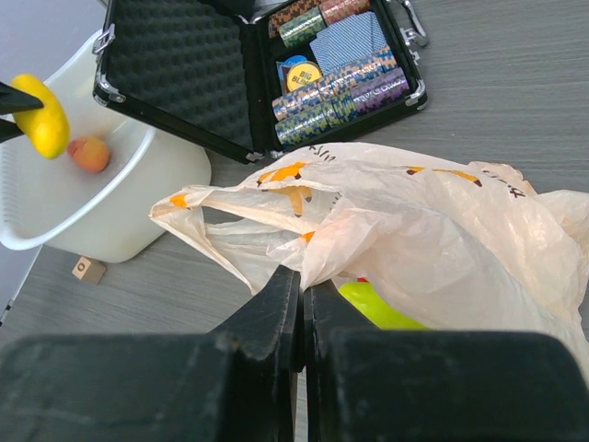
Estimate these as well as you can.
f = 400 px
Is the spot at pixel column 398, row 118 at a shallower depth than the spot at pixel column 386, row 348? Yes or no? No.
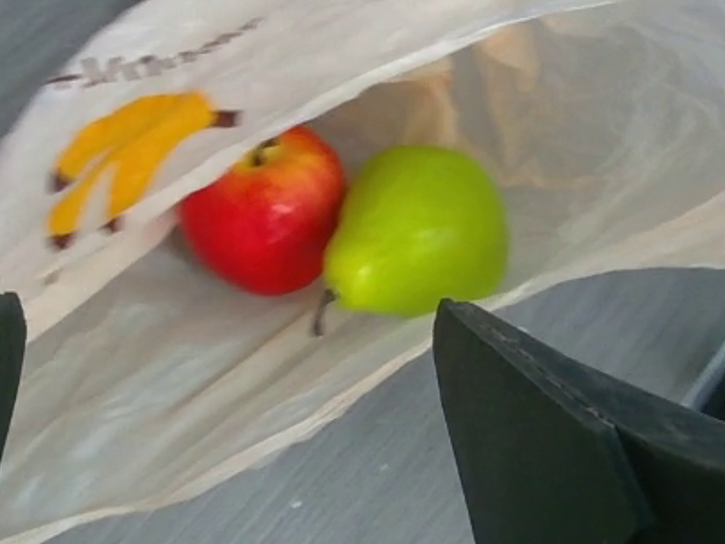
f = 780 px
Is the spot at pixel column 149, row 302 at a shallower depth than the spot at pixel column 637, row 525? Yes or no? No.
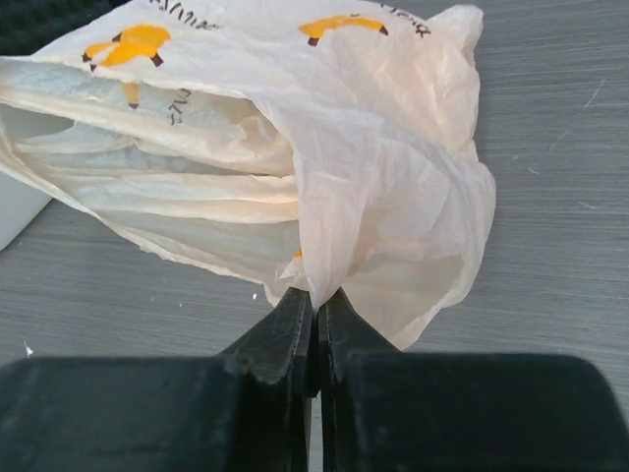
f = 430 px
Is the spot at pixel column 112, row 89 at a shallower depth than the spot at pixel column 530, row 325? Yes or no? Yes.
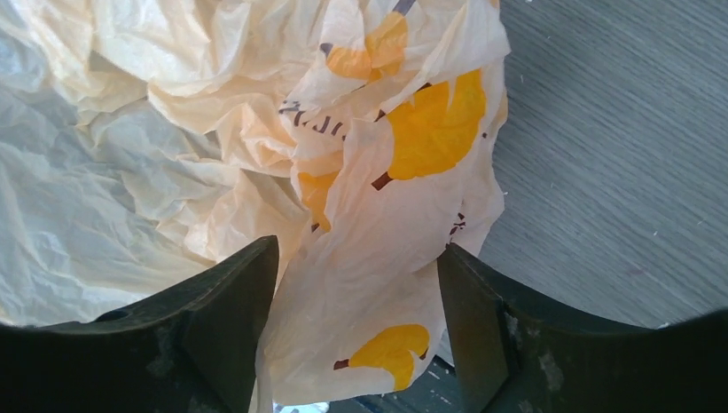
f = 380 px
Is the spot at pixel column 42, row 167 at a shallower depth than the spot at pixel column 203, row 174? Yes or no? No.
